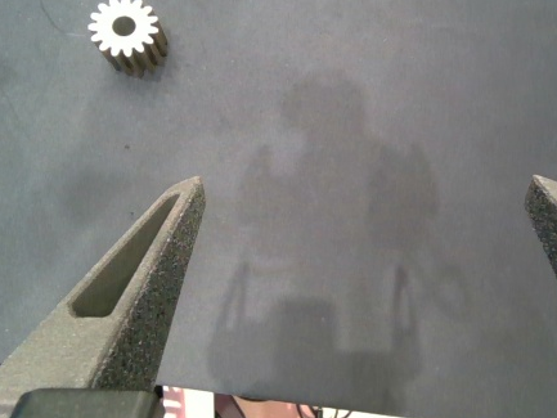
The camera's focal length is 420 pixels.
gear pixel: (125,31)
